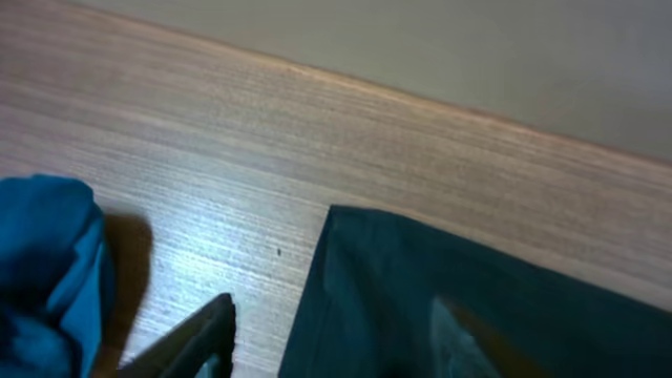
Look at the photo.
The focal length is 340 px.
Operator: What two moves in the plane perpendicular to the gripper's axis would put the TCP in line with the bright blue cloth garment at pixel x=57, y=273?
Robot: The in-plane displacement from the gripper axis to the bright blue cloth garment at pixel x=57, y=273 amounts to 6.4 inches to the left and 2.3 inches down.
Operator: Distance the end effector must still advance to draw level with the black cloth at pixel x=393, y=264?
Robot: The along-axis distance from the fingertips to the black cloth works out to 4.4 inches.
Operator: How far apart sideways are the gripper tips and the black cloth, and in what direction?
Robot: To line the gripper up with the black cloth, it needs to move 1.5 inches to the right.
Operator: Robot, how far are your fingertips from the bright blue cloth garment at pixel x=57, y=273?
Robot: Measured from the fingertips, the bright blue cloth garment is 7.6 inches away.
